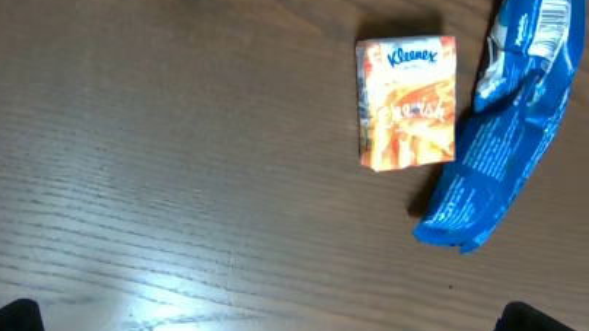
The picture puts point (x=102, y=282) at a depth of 28.0 centimetres.
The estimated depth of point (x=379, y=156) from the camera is 27.6 centimetres.
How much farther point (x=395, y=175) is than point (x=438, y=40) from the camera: 4.7 centimetres.
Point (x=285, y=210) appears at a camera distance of 29.9 centimetres.
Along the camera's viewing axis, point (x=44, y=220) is 26.4 centimetres out.
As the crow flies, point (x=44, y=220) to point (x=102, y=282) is 5.0 centimetres.
